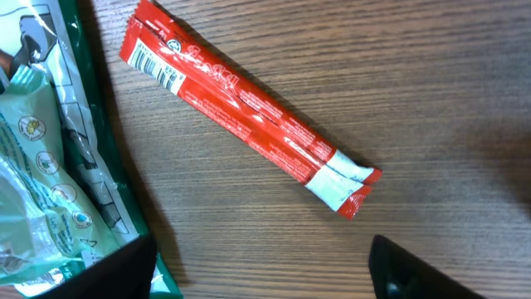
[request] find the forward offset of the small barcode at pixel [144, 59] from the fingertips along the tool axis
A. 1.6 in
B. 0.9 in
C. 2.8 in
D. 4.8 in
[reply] C.
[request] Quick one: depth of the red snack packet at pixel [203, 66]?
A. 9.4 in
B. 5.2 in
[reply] B.
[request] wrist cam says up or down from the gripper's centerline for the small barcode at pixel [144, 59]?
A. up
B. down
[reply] A.
